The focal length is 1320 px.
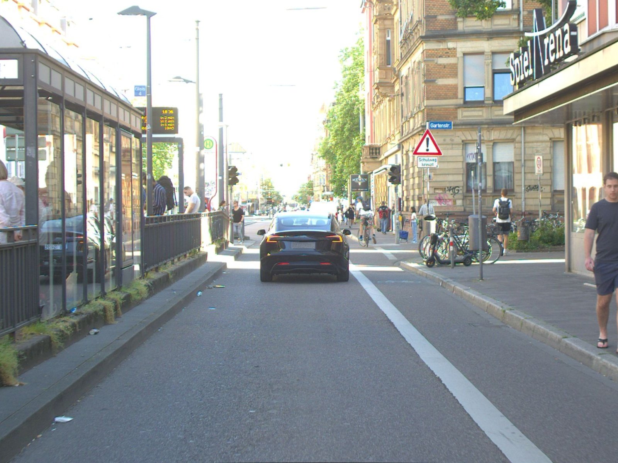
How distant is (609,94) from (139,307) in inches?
296

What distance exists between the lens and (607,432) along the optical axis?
9.30m

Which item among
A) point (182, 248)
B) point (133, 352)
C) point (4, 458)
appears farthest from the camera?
point (182, 248)

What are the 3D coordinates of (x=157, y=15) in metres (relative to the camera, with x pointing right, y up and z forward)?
(-2.63, 3.73, 22.92)

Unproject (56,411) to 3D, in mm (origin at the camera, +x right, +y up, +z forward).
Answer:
(-1742, -1232, 9123)

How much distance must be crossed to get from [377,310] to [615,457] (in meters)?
12.2

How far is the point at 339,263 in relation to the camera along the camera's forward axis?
26.2m

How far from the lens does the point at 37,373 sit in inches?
424

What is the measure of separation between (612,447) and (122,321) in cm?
794

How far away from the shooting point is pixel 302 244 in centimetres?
2592

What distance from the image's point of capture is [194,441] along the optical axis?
348 inches

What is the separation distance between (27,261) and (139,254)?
6840 millimetres

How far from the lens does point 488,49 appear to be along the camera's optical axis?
5465 centimetres

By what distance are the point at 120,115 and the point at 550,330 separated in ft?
19.6

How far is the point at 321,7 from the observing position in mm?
48178

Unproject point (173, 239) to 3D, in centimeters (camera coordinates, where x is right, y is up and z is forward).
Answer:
(-237, -14, 2322)

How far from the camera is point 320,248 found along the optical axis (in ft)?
86.0

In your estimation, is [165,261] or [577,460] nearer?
[577,460]

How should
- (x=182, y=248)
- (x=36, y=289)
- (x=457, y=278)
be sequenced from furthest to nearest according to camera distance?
(x=457, y=278) > (x=182, y=248) > (x=36, y=289)

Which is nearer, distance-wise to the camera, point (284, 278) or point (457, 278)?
point (457, 278)

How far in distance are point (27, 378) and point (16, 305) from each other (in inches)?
29.9

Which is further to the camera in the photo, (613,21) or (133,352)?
(613,21)

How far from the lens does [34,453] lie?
822cm
